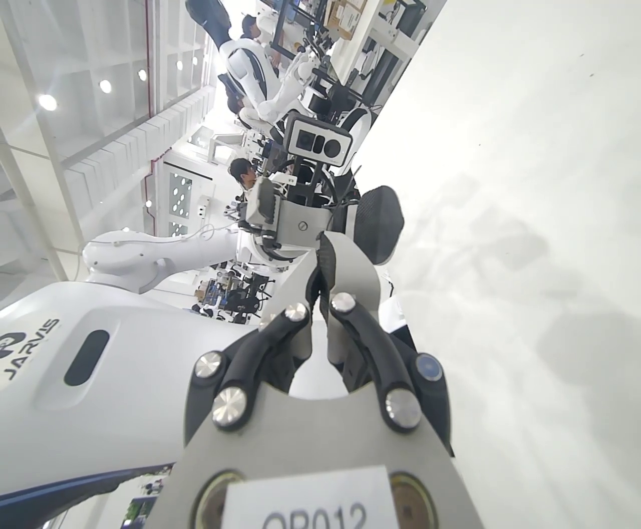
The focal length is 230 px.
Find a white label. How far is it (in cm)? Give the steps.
Pixel: (341, 498)
Endpoints: (226, 497), (391, 497)
Span in pixels = 391 - 226 = 165 px
True span ~ 3.3 cm
Distance from the camera = focal length * true span / span in pixels = 230 * 3.3 / 165 = 4.6 cm
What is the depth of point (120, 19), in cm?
313.0
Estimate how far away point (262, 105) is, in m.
1.246
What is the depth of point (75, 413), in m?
0.256
